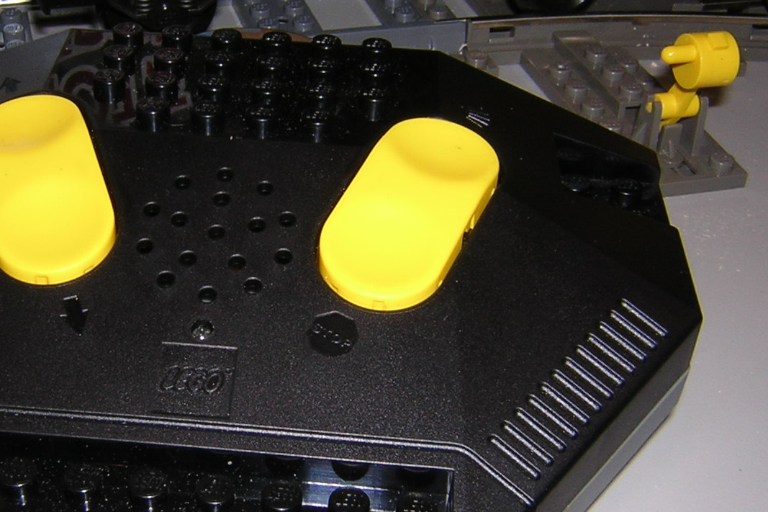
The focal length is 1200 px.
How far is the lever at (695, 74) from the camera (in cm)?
22.4
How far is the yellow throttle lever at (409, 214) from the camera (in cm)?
16.5
